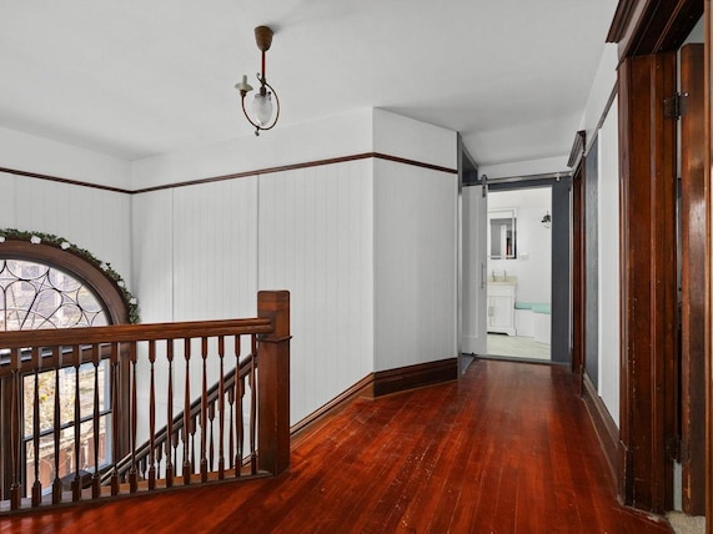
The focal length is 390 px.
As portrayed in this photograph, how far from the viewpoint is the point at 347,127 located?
3523 millimetres

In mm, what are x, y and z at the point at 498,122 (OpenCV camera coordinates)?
(1343, -1366, 3741)

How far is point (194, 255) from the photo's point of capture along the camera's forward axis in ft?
14.8

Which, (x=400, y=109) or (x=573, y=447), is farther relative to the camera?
(x=400, y=109)

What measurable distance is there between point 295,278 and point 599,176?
2.61 m

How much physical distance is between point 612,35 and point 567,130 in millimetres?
2200

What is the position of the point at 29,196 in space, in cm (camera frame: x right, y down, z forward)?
(-347, -75, 400)

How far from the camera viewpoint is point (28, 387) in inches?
155

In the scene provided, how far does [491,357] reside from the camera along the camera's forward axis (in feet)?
16.0

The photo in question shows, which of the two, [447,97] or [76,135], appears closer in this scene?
[447,97]

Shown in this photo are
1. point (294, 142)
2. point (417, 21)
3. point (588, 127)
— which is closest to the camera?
point (417, 21)

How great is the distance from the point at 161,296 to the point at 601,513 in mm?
4665

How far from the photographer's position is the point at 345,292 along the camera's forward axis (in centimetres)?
354

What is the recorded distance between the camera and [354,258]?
350 centimetres

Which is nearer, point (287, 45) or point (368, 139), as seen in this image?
point (287, 45)

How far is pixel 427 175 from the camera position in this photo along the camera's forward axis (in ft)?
12.4

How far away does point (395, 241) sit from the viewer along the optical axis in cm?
354

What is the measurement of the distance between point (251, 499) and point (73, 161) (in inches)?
174

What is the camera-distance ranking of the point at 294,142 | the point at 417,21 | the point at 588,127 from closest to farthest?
the point at 417,21 < the point at 588,127 < the point at 294,142

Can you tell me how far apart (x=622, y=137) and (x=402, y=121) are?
2093 millimetres

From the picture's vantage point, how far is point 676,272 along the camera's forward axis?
5.48 ft

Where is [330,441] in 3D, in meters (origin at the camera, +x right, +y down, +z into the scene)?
(-0.17, 1.10, 2.45)

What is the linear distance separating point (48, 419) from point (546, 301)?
7.22 m
